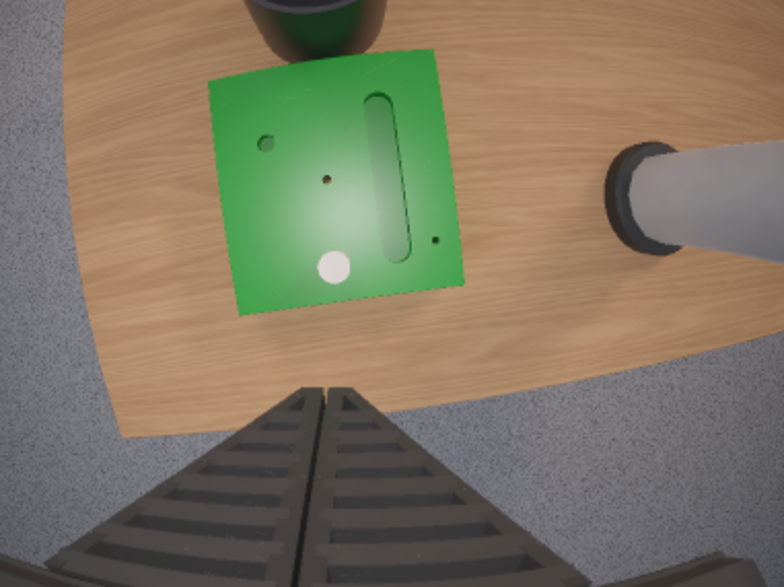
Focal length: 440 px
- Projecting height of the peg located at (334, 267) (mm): 19
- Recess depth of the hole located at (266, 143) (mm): 9
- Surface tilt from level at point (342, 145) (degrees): 0
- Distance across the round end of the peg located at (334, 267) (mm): 18
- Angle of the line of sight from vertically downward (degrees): 10
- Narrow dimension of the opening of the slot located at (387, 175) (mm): 18
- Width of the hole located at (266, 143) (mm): 11
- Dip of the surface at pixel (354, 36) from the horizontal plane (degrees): 89
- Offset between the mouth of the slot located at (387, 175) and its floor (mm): 11
